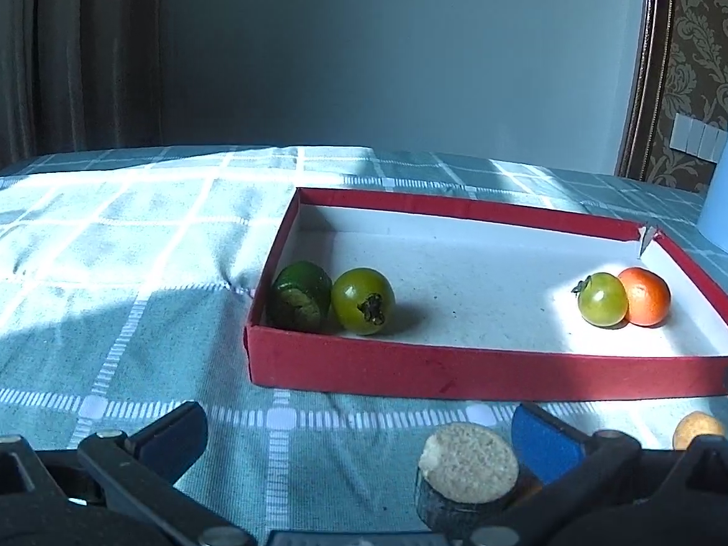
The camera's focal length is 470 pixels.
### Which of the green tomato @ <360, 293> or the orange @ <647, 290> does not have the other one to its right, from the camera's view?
The orange

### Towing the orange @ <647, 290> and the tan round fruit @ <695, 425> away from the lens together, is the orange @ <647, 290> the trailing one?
No

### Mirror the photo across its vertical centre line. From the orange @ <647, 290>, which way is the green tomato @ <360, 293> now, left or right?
Right

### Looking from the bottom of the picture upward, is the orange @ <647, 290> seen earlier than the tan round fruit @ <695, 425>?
No

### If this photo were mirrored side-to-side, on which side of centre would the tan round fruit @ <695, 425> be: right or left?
Left

